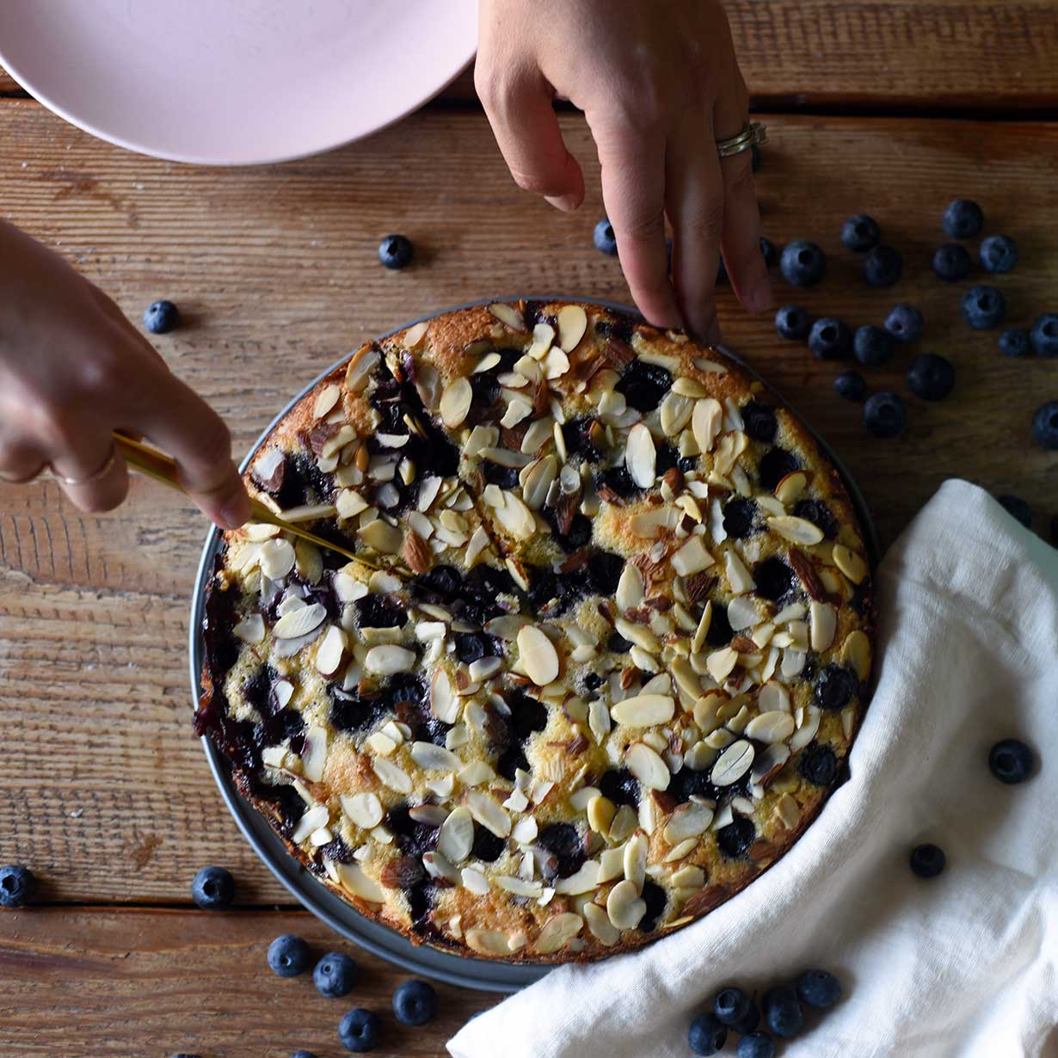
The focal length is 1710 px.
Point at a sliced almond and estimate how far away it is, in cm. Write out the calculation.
Location: (644, 710)
Endpoints: (611, 714), (675, 707)
Apparent size = √((675 - 611)² + (714 - 707)²) = 64 px
Real size ≈ 2.3 cm
Depth = focal length · real size / apparent size = 1710 · 2.3 / 64 = 61.5 cm
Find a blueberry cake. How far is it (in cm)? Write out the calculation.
Location: (539, 630)
Endpoints: (233, 772), (841, 492)
Apparent size = √((841 - 233)² + (772 - 492)²) = 669 px
Real size ≈ 24.2 cm
Depth = focal length · real size / apparent size = 1710 · 24.2 / 669 = 61.9 cm
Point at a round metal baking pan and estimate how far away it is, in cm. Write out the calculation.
Location: (279, 851)
Endpoints: (316, 914), (638, 316)
Apparent size = √((638 - 316)² + (914 - 316)²) = 679 px
Real size ≈ 25.4 cm
Depth = focal length · real size / apparent size = 1710 · 25.4 / 679 = 64.0 cm
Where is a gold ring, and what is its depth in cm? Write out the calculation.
Location: (90, 476)
Endpoints: (61, 482), (116, 457)
Apparent size = √((116 - 61)² + (482 - 457)²) = 60 px
Real size ≈ 1.8 cm
Depth = focal length · real size / apparent size = 1710 · 1.8 / 60 = 51.3 cm
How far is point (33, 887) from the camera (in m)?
0.692
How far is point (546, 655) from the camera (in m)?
0.613
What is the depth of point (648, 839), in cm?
60.6
